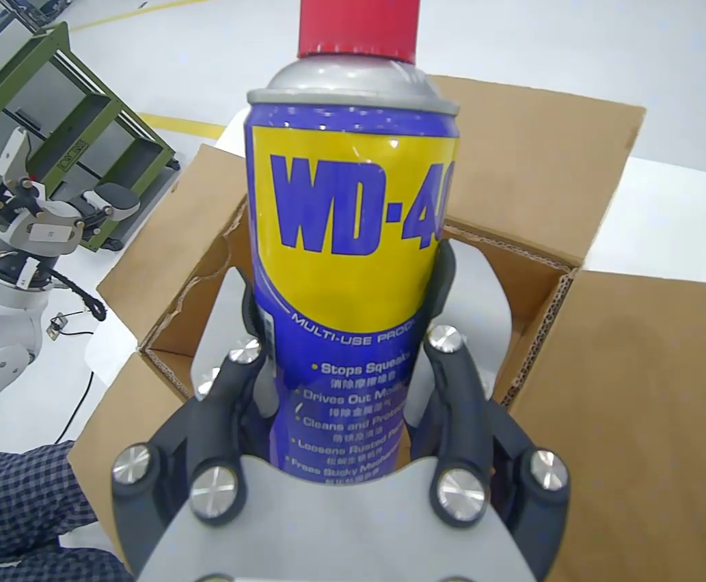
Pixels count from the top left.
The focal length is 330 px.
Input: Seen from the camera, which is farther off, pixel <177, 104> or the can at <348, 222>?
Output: Pixel <177, 104>
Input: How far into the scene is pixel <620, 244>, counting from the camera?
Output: Roughly 34.9cm
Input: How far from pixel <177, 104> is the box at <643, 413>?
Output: Roughly 257.6cm
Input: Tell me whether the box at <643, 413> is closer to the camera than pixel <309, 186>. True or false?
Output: False
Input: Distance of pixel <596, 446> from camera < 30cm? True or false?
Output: True
